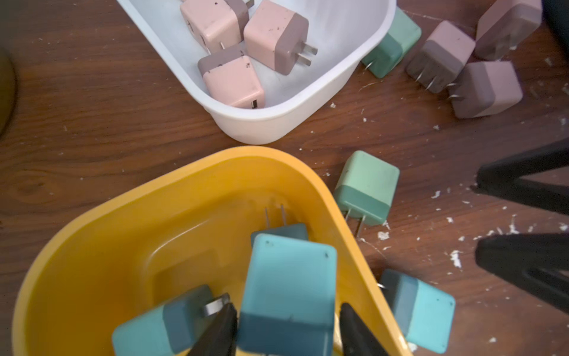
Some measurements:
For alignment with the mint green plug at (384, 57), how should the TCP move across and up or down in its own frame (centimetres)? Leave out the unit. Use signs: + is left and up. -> [-9.1, 11.0]
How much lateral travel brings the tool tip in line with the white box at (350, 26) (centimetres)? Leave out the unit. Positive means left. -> -5.7
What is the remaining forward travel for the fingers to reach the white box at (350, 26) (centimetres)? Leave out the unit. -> 15.4
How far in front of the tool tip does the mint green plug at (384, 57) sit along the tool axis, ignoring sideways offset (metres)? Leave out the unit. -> 0.154
